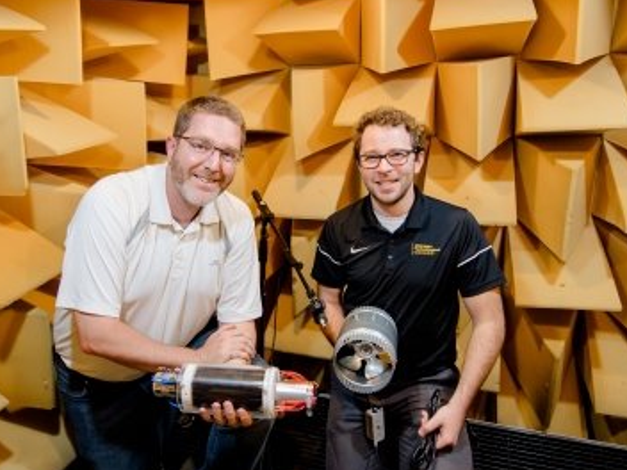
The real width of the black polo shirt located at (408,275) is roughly 1.5 feet.
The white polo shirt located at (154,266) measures 1.8 feet across.
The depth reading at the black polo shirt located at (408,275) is 6.2 feet.
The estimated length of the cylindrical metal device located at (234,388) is 1.2 feet.
